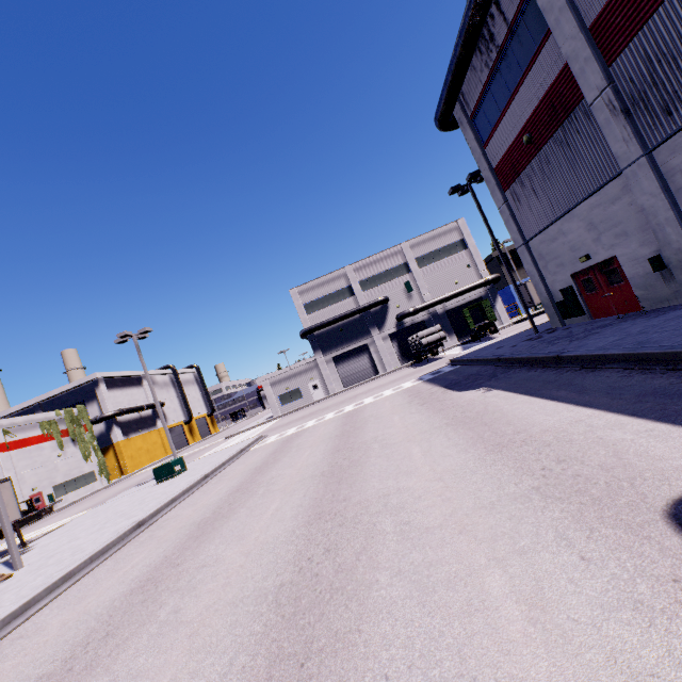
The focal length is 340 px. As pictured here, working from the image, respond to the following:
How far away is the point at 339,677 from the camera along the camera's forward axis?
2965 millimetres

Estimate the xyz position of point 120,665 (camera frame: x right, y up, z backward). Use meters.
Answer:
(-2.85, -4.20, -4.41)

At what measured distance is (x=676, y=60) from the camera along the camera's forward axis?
9.07 metres

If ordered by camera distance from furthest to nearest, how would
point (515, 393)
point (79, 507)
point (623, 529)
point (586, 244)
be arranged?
point (79, 507) → point (586, 244) → point (515, 393) → point (623, 529)

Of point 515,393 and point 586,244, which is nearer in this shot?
point 515,393

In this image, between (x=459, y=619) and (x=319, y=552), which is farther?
(x=319, y=552)

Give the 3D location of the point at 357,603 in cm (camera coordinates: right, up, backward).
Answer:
(18, -292, -379)

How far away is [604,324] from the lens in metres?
13.6

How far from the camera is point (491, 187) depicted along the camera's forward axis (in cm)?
1939

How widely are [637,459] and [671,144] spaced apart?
10893 mm

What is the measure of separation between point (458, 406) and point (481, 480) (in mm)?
5705

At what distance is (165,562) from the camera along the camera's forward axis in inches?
298

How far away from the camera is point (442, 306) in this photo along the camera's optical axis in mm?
44500

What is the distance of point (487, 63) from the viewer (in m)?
16.1

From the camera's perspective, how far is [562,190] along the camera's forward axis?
1471cm

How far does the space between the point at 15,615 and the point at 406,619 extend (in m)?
9.61

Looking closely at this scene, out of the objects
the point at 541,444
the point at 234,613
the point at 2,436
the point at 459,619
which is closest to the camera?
the point at 459,619

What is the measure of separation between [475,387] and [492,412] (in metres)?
4.25

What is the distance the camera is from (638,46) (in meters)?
9.78

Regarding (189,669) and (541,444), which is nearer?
(189,669)

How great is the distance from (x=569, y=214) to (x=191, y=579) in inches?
717

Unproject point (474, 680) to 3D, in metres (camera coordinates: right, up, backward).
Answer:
(0.98, -2.48, -2.49)

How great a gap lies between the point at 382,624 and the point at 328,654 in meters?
0.57
